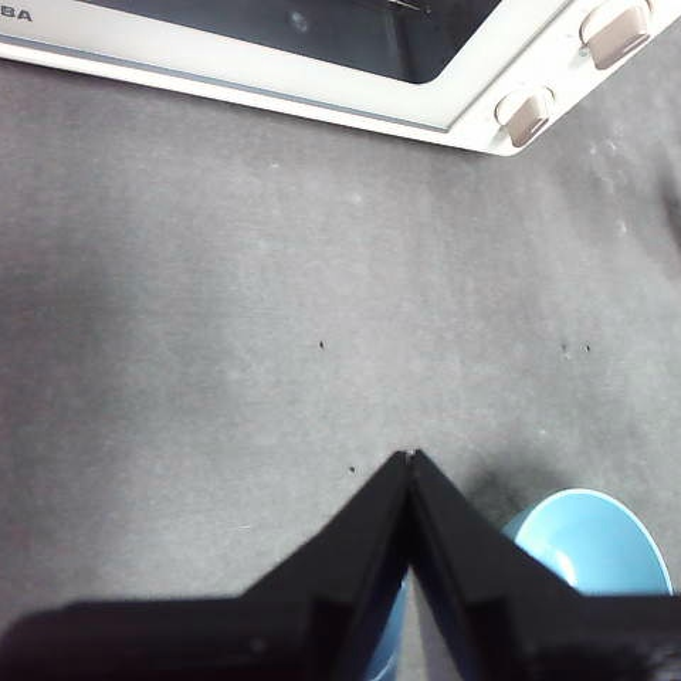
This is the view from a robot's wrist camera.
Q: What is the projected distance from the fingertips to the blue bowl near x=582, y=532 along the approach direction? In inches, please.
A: About 8.8 inches
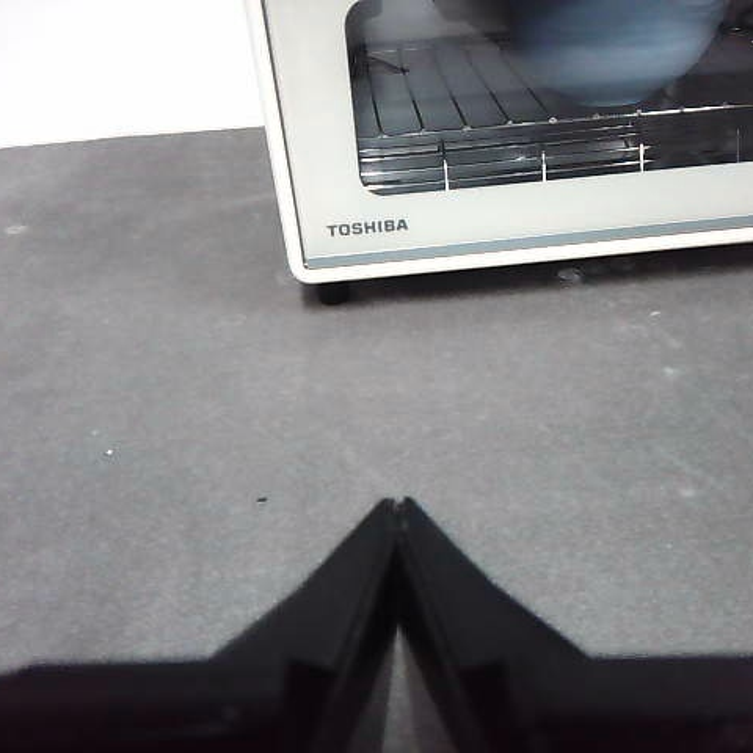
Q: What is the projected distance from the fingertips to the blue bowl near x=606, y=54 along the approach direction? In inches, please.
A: About 10.0 inches
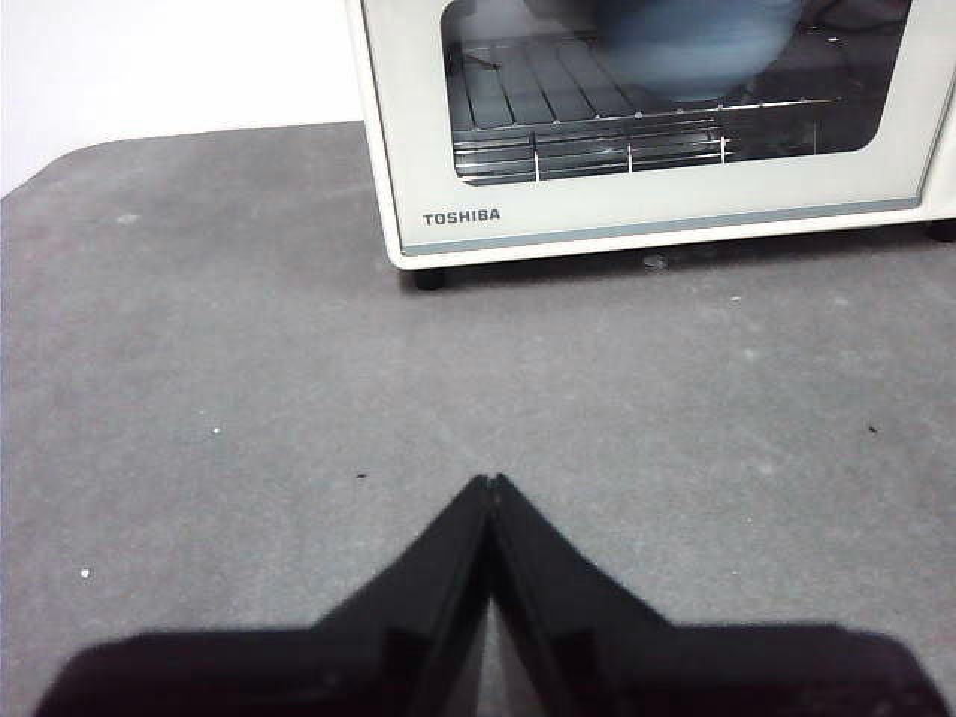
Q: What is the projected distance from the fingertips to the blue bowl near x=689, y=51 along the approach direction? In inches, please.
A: About 10.0 inches
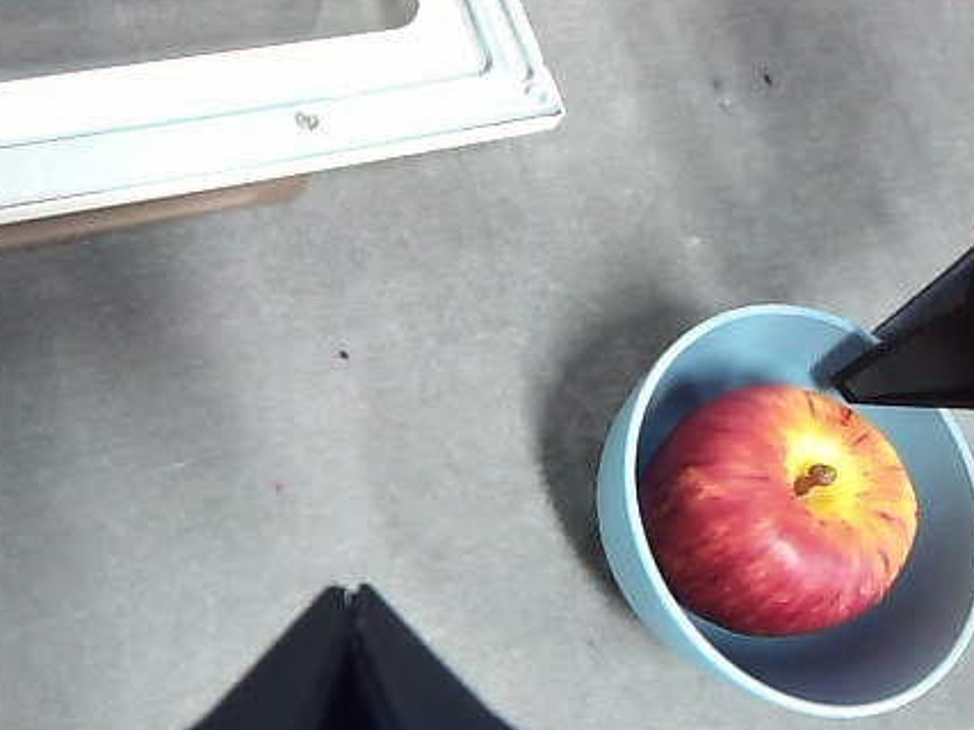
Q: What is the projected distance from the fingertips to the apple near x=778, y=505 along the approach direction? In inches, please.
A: About 6.3 inches
